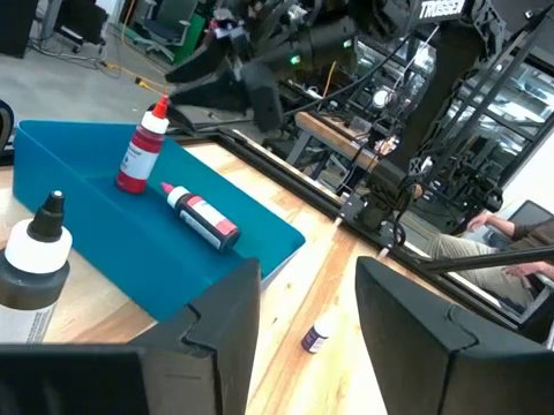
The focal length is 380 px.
**Current distance from fingertips to the black cap, in m?**
0.138 metres

**Would the hand remain short of the small bottle seen at <29, 271> following a 0.08 metres forward move along its axis?**
no

**The gripper needs to line up with the small bottle seen at <29, 271>; what side-to-side move does that take, in m?**
left by 0.130 metres

